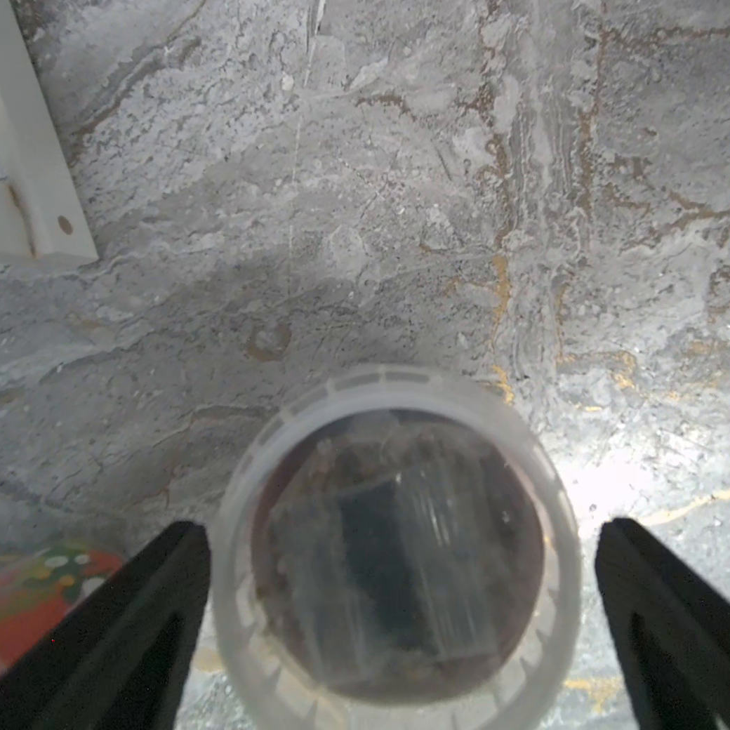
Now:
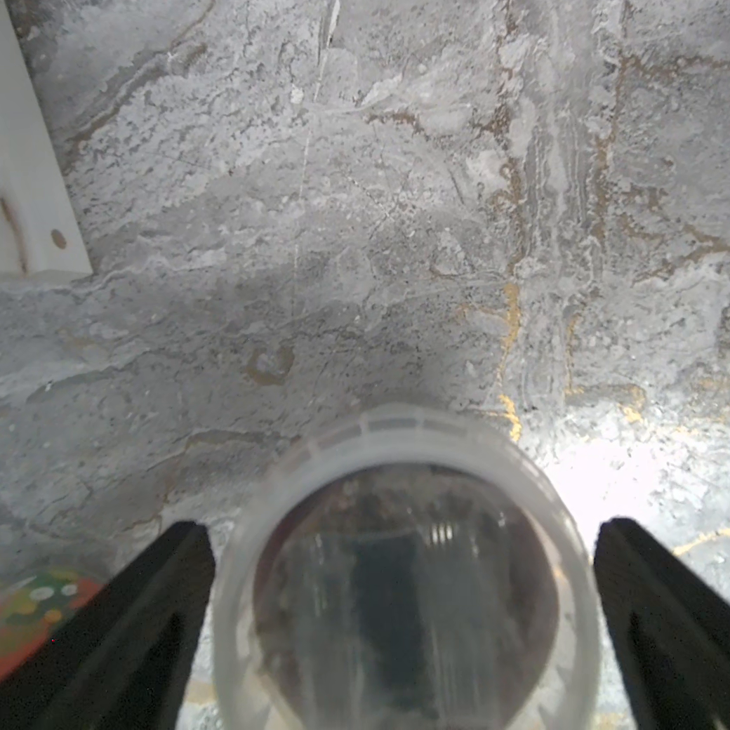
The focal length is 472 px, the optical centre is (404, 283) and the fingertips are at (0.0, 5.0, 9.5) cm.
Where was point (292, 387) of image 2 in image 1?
[290, 362]
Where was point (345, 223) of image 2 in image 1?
[337, 203]
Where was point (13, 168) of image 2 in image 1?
[21, 158]
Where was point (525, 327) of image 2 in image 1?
[515, 298]
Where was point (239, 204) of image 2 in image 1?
[235, 188]
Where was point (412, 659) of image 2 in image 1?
[405, 599]
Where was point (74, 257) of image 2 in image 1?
[80, 242]
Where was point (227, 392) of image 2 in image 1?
[228, 369]
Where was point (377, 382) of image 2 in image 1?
[372, 355]
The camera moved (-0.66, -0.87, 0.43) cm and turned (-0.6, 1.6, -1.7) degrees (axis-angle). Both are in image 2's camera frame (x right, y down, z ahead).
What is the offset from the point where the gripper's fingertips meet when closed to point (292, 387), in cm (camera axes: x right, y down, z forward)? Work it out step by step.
Match in image 1: (290, 362)
Lens distortion: small
Corrected for the turn = (290, 362) rotated by (0.6, -1.6, 1.7) degrees = (274, 354)
Shift in y = 354 - 387 = -33 px
Pixels from centre = 354 - 283 = 71 px
Depth = (focal length · move down - pixels from centre · move ahead) / shift = (472 · (-0.87) - 71 · 0.43) / (-33) = (-410.64 - 30.53) / (-33) = -441.17 / (-33) = 13.4 cm
Right of the camera ≈ -3.2 cm
Down from the camera ≈ 2.8 cm
Offset = (right, down, depth) - fingertips = (-3.2, 2.8, 13.4) - (0.0, 5.0, 9.5) = (-3.2, -2.2, 3.9) cm
Between the fingers? no
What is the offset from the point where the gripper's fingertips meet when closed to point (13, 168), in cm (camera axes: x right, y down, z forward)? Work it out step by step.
Match in image 1: (21, 158)
Lens distortion: small
Corrected for the turn = (21, 158) rotated by (0.6, -1.6, 1.7) degrees = (2, 138)
Shift in y = 138 - 168 = -30 px
Pixels from centre = 138 - 283 = -145 px
Depth = (focal length · move down - pixels from centre · move ahead) / shift = (472 · (-0.87) - (-145) · 0.43) / (-30) = (-410.64 - (-62.35)) / (-30) = -348.29 / (-30) = 11.6 cm
Right of the camera ≈ -9.6 cm
Down from the camera ≈ -2.6 cm
Offset = (right, down, depth) - fingertips = (-9.6, -2.6, 11.6) - (0.0, 5.0, 9.5) = (-9.6, -7.6, 2.1) cm
Between the fingers? no
